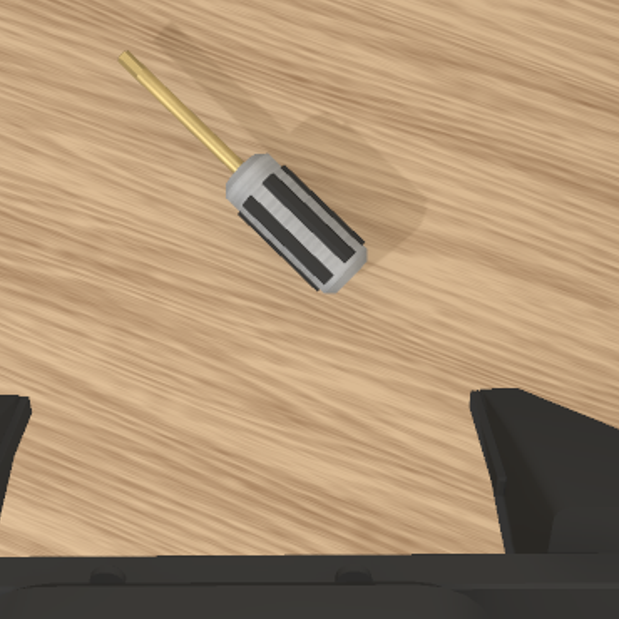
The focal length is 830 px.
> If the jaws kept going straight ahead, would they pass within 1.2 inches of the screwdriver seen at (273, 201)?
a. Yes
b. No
a
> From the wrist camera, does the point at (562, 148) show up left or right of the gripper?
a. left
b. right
b
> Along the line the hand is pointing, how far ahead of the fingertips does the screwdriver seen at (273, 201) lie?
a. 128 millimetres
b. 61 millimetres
a
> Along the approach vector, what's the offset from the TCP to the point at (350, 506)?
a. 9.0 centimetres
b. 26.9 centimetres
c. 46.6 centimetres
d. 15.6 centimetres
a
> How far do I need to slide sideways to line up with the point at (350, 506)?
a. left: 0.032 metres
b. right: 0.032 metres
b
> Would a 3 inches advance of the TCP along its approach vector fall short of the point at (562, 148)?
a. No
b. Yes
b
